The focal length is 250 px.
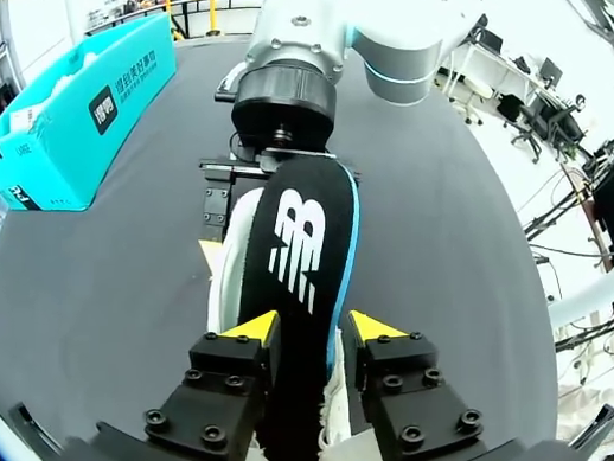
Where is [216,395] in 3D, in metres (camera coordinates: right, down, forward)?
(-0.027, 0.050, 0.060)

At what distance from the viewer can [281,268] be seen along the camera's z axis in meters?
0.11

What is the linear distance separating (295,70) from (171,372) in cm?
26.0

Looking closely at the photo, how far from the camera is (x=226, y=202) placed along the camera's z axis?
19.6cm

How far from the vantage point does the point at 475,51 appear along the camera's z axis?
2.10 metres

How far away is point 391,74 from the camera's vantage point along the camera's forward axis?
9.52 inches

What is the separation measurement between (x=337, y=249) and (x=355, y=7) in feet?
0.85

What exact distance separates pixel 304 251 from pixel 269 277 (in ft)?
0.08

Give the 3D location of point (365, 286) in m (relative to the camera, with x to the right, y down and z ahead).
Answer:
(0.059, 0.057, 0.246)

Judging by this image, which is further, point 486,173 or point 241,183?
point 486,173

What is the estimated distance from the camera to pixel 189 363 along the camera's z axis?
0.615ft

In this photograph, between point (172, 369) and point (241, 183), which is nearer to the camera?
point (172, 369)

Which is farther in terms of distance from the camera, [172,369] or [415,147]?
[415,147]

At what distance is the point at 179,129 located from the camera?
0.33 m

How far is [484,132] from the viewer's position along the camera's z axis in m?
1.97

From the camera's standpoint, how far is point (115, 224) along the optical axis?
24.3cm

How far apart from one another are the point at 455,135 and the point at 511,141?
270.0 centimetres

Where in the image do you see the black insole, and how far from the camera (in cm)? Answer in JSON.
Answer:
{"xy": [306, 261], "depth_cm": 10.5}
